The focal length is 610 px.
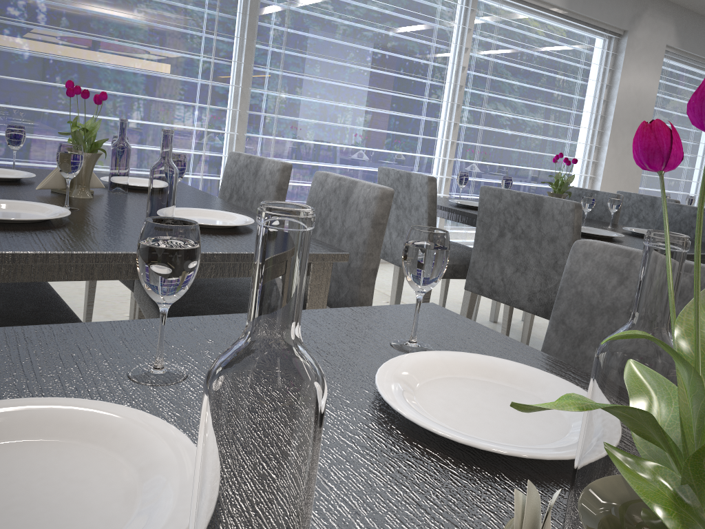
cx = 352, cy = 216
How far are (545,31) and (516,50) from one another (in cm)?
27

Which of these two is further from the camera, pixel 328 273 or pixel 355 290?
pixel 355 290

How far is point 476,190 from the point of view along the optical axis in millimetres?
5006

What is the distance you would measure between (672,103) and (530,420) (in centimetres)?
674

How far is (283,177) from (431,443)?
4.84ft

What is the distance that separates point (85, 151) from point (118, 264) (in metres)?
0.59

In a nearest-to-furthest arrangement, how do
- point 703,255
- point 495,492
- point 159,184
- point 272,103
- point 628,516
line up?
point 628,516 < point 495,492 < point 159,184 < point 703,255 < point 272,103

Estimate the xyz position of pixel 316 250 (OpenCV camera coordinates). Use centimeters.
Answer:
(-7, 7, 121)

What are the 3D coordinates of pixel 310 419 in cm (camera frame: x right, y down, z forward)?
(-2, 8, 24)

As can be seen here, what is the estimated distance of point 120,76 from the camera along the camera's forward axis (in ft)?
11.0

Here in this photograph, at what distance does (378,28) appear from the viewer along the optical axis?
422 centimetres

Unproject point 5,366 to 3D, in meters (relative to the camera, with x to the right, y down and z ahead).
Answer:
(-0.30, 0.13, 0.52)

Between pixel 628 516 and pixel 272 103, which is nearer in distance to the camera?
pixel 628 516

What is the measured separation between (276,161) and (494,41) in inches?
129

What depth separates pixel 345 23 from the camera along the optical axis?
4069mm

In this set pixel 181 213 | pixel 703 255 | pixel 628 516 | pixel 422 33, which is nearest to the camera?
pixel 628 516

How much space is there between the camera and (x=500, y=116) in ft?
16.4

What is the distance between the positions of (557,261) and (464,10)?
3175mm

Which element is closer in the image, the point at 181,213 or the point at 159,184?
the point at 159,184

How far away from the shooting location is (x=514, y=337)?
9.81 ft

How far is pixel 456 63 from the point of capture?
461cm

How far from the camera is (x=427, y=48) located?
448 cm

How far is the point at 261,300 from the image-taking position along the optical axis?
0.24 m
